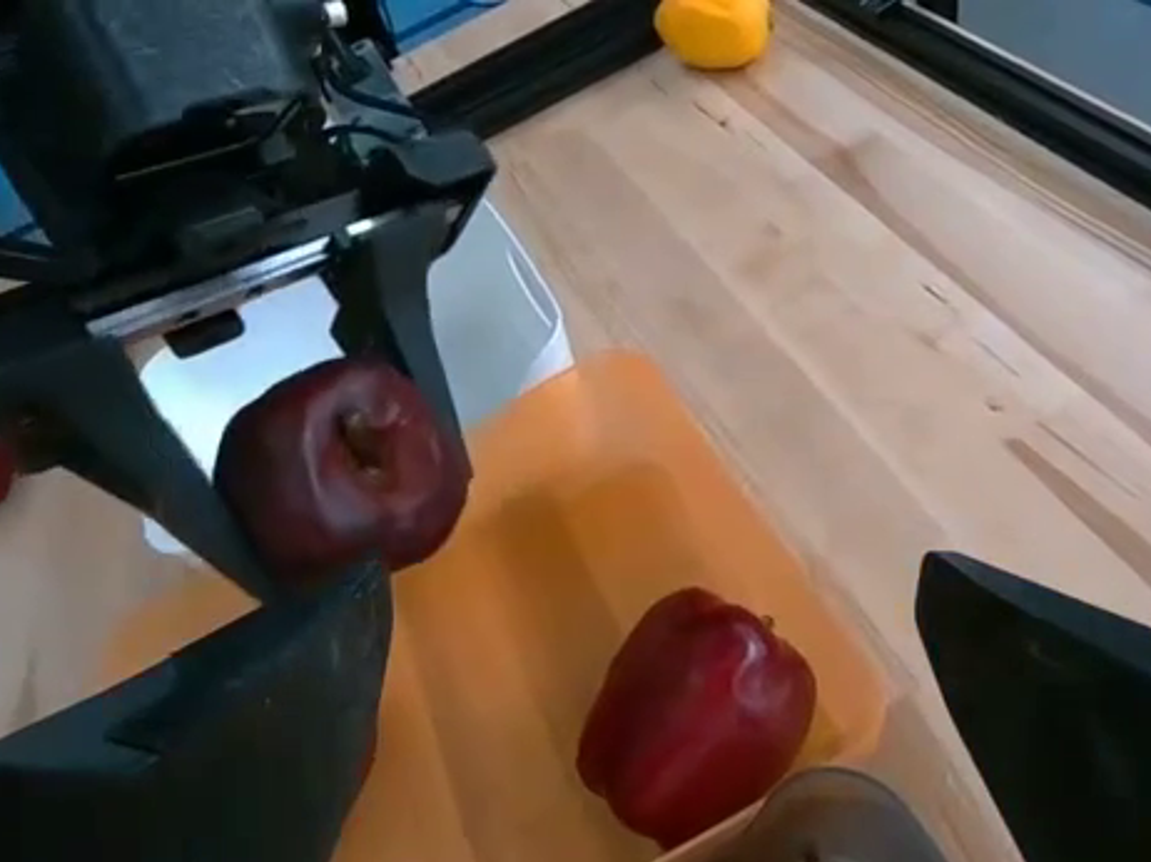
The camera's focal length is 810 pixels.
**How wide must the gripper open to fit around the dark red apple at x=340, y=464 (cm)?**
The dark red apple at x=340, y=464: about 5.4 centimetres.

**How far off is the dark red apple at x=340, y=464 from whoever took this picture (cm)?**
Somewhere near 20.0 centimetres.

